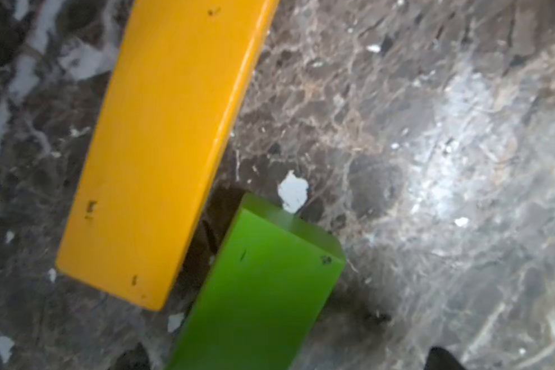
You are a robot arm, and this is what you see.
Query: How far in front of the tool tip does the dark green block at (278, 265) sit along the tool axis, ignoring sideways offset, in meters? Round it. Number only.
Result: 0.01
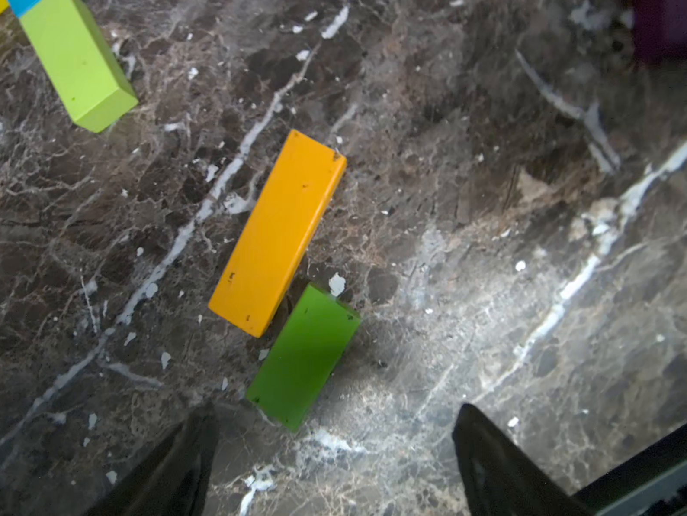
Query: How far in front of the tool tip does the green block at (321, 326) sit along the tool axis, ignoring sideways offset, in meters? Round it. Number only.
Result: 0.04
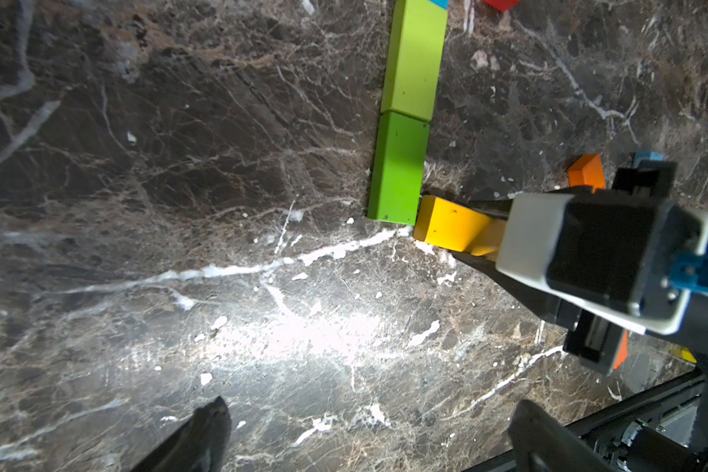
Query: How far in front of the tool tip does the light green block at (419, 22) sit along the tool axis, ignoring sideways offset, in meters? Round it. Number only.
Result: 0.14
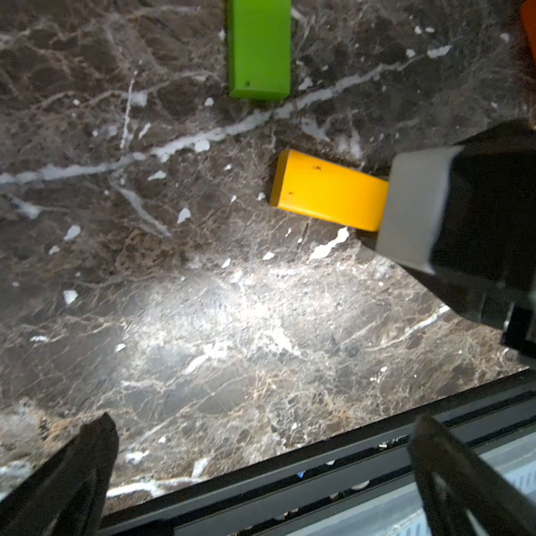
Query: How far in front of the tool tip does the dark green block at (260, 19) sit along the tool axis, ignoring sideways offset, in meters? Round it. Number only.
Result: 0.12
